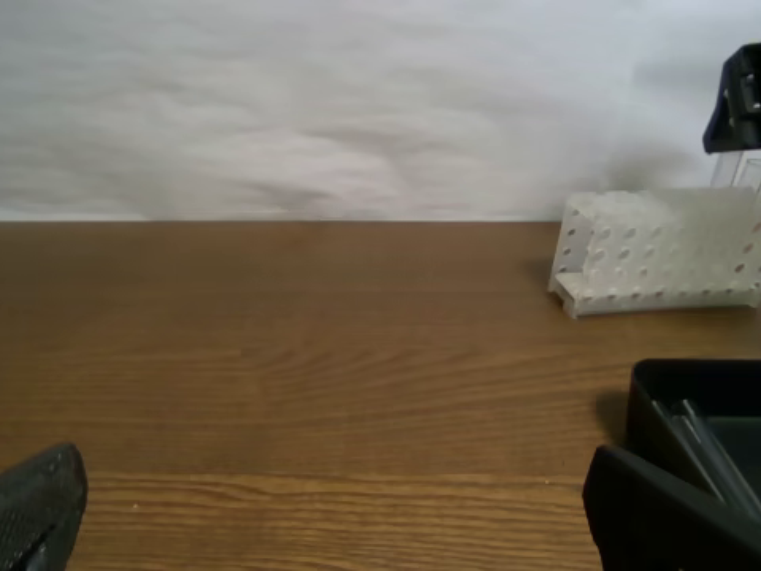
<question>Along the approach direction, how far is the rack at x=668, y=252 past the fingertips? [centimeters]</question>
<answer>33.9 cm.</answer>
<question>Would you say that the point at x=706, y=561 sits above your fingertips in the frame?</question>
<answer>No.</answer>
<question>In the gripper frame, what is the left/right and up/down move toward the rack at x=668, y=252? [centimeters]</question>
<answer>25.9 cm to the right, 9.0 cm down.</answer>
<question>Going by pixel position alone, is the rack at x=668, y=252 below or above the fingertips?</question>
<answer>Above.</answer>
